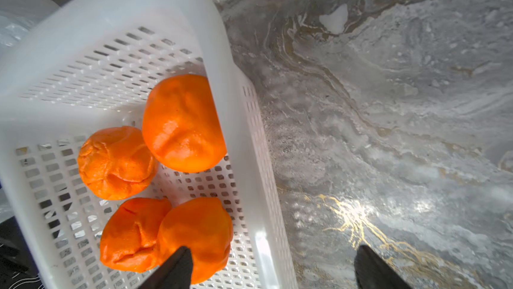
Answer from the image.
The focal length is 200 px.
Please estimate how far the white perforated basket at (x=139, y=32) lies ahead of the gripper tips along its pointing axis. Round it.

2 in

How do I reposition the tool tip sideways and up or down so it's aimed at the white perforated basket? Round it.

3 in to the left; 4 in up

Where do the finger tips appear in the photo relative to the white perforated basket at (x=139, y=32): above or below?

below

